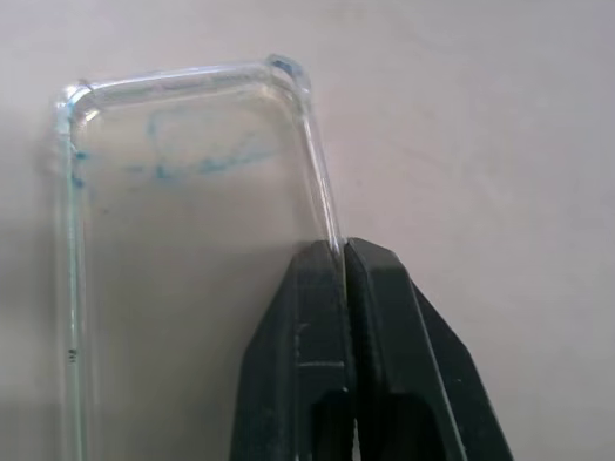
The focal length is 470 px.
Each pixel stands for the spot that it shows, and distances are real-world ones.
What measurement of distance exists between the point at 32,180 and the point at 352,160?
0.075 m

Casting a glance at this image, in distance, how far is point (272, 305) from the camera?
0.073 metres

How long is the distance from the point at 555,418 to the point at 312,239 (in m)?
0.061

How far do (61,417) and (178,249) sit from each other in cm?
4.1

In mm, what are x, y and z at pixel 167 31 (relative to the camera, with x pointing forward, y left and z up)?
(118, 36, 51)

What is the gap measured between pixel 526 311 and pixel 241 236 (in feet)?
0.210

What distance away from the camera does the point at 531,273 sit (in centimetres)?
10.3

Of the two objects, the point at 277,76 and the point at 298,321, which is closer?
the point at 298,321

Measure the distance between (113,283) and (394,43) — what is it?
9.0 centimetres

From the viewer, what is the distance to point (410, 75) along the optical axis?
0.117 meters

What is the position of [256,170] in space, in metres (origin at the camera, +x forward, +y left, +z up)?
(0.109, 0.012, 0.014)

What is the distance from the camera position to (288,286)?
7.5 centimetres

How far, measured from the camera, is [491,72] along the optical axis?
118 mm

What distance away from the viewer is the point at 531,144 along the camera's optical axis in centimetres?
11.2

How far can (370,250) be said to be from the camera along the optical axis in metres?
0.085

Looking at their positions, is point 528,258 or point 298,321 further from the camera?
point 528,258

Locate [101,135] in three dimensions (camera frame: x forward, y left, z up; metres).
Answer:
(0.108, 0.049, 0.023)

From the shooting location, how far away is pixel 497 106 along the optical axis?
0.115 m

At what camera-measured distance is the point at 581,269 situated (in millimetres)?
103

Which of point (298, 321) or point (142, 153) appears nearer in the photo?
point (298, 321)
